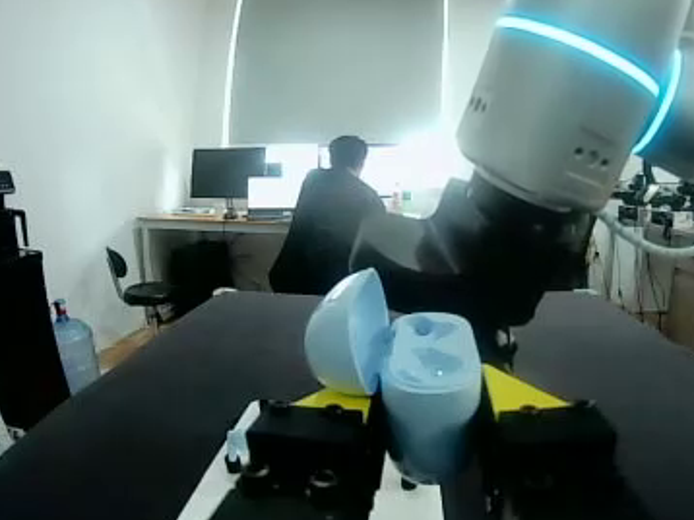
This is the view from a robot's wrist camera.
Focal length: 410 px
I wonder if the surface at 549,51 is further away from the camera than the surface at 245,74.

no

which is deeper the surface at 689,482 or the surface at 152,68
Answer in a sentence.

Between the surface at 689,482 and the surface at 152,68, the object deeper in the scene is the surface at 152,68.

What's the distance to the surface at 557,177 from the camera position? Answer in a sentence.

From the look of it, the surface at 557,177 is 0.5 ft from the camera.

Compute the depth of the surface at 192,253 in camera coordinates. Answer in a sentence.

The estimated depth of the surface at 192,253 from the camera is 8.7 ft.

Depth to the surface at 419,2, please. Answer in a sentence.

From the viewpoint of this photo, the surface at 419,2 is 8.0 ft away.

